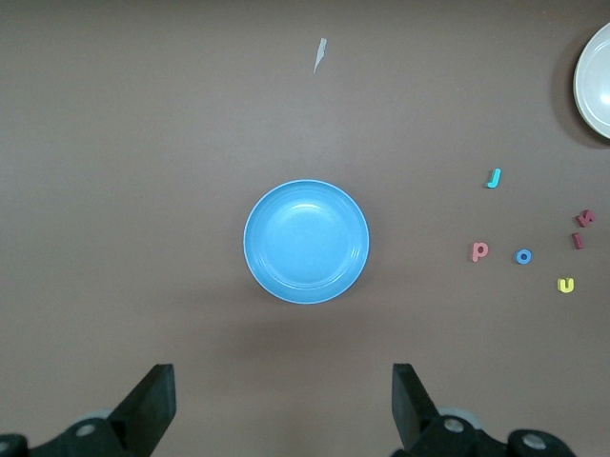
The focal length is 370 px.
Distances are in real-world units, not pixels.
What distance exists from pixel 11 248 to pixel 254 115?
445 millimetres

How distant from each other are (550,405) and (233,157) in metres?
0.698

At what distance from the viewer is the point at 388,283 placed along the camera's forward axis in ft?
2.023

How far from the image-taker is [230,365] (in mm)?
621

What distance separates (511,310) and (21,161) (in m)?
0.838

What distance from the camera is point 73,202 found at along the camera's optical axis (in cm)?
58.5

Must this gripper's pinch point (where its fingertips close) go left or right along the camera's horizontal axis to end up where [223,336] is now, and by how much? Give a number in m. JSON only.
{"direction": "left", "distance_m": 0.131}

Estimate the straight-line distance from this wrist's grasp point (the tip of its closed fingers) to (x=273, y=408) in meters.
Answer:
0.528

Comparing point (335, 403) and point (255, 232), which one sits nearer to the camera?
point (255, 232)

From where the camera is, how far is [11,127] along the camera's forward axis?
22.42 inches

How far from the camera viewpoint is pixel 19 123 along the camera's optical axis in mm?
569

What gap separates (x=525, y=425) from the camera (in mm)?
651

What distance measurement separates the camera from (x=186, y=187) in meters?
0.589

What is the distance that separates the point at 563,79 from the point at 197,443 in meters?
0.862

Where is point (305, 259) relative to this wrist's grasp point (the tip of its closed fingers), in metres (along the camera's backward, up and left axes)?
(-0.436, 0.019, -0.006)

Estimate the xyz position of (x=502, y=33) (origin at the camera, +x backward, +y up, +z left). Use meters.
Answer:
(-0.583, 0.317, -0.310)

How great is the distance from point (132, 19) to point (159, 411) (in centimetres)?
61.7

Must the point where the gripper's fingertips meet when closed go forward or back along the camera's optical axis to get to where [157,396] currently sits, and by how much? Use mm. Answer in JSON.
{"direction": "back", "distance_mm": 31}

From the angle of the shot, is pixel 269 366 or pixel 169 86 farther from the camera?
pixel 269 366

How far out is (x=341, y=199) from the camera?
0.582 metres

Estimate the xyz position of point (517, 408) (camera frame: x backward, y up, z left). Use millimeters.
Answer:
(-648, -312, -370)

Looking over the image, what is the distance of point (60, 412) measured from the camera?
2.029 feet

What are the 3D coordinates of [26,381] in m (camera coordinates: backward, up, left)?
(-0.611, -0.248, 0.470)

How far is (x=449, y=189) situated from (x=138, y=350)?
22.85 inches
